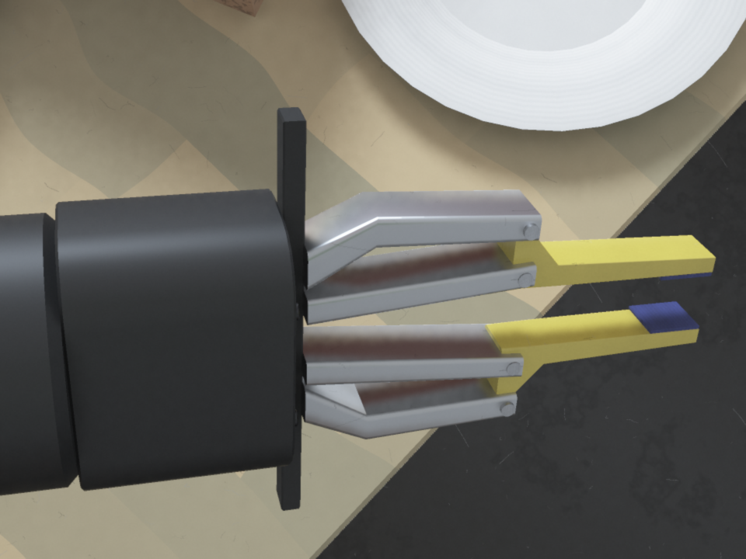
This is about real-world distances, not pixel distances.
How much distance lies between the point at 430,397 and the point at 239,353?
7.3 centimetres

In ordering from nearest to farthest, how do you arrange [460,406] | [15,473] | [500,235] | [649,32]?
[15,473], [500,235], [460,406], [649,32]

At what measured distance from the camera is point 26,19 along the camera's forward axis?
1.847 ft

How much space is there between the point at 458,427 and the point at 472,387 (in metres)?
0.828

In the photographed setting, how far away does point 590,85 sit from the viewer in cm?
54.5

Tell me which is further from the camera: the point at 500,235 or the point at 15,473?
the point at 500,235

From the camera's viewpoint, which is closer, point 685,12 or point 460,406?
point 460,406

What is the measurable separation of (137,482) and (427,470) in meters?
0.865

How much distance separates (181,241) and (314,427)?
268mm

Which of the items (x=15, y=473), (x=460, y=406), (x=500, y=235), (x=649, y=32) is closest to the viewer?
(x=15, y=473)

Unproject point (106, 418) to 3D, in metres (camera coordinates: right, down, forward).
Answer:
(-0.067, 0.035, 0.267)

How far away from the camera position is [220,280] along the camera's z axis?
0.851ft

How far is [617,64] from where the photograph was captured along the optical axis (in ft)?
1.804

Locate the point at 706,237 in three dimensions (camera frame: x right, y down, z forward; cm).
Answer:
(37.4, -4.7, 118.9)

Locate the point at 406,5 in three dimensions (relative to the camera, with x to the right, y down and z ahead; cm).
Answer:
(1.8, -14.3, 55.6)

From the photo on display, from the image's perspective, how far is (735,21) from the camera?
21.64 inches

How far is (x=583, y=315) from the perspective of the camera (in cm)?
33.0

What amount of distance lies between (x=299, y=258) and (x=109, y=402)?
0.201ft

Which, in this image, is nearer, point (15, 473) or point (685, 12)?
point (15, 473)

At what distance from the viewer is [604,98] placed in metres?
0.541

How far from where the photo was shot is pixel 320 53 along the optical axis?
0.560 m

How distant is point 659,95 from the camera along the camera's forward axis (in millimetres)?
540

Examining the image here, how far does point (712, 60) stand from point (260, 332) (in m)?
0.366
